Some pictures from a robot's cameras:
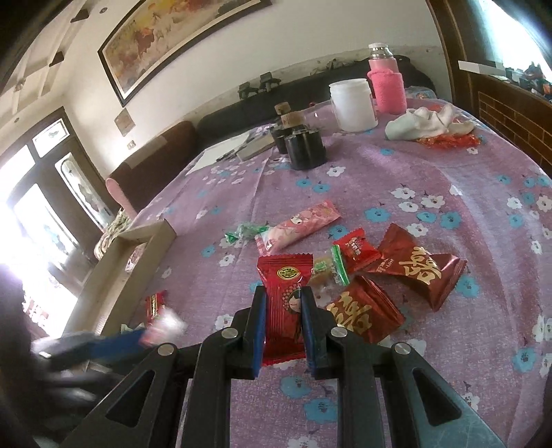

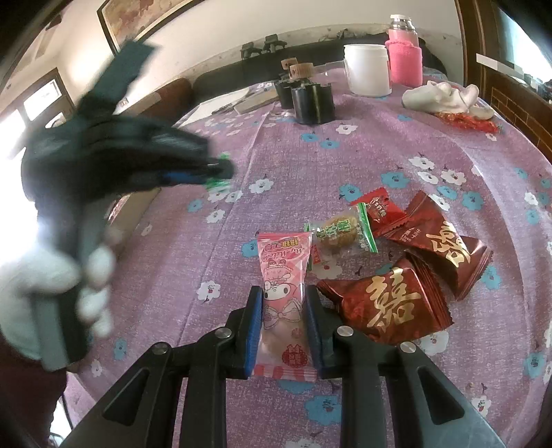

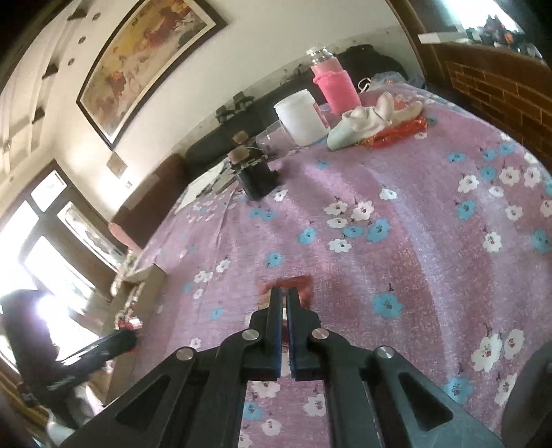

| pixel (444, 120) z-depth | 20 centimetres |
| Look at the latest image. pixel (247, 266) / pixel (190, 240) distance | 21 centimetres |
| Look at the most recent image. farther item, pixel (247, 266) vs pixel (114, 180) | Pixel (114, 180) |
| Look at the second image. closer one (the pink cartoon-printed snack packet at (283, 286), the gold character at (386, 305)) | The gold character |
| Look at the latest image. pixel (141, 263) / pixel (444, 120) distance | 74 centimetres |
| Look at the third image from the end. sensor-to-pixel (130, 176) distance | 112 centimetres |
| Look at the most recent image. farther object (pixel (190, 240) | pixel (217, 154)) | Pixel (217, 154) |
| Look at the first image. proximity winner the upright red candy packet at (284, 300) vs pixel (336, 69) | The upright red candy packet at (284, 300) |
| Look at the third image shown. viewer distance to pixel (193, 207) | 56 centimetres |
